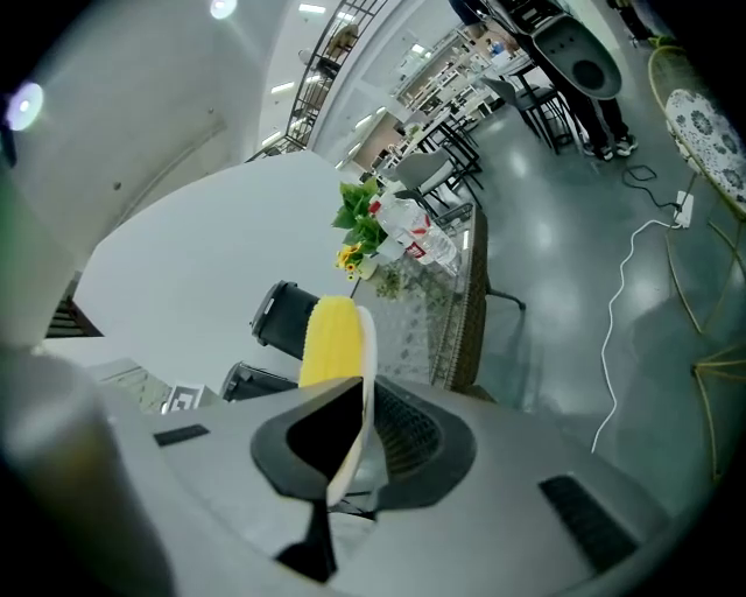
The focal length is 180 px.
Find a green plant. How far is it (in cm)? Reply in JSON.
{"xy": [353, 216], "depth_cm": 52.9}
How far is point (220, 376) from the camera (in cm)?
135.8
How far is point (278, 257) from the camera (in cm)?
182.1
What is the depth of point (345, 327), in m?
0.135
